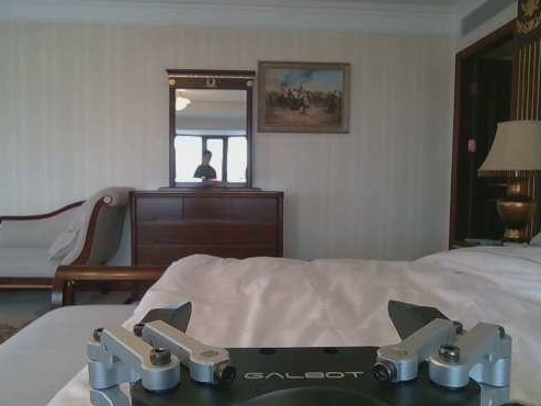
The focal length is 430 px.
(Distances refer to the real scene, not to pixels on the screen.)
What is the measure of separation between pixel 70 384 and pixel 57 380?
53.6cm

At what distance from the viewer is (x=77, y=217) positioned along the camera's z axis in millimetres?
3116

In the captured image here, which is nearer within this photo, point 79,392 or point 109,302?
point 79,392

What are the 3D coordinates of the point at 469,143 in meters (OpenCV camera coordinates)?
(1.733, -0.521, 3.781)

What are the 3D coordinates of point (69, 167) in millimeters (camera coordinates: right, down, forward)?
(-1716, -304, 3679)

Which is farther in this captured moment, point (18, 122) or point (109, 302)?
point (18, 122)

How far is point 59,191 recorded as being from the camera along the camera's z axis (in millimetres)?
3679

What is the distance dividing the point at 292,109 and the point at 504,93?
1.792 m

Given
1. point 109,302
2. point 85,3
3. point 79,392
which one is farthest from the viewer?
point 85,3

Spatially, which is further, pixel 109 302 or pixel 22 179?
pixel 22 179

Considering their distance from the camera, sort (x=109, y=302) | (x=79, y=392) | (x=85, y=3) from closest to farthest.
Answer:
(x=79, y=392) → (x=109, y=302) → (x=85, y=3)

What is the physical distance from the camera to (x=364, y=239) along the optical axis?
3.900 m

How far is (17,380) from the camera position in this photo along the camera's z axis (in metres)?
1.063

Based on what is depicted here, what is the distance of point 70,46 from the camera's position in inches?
143.17

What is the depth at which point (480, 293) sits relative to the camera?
118.5 cm

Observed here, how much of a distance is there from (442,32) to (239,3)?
1815 millimetres

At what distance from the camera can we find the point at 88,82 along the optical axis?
366.2 centimetres

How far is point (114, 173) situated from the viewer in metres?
3.710

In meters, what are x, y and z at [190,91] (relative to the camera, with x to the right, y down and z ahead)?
(-0.682, -0.948, 3.695)

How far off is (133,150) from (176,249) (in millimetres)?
1020

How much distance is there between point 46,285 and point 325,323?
260.8 centimetres

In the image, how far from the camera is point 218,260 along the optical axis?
1.745 metres

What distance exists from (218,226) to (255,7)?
75.66 inches
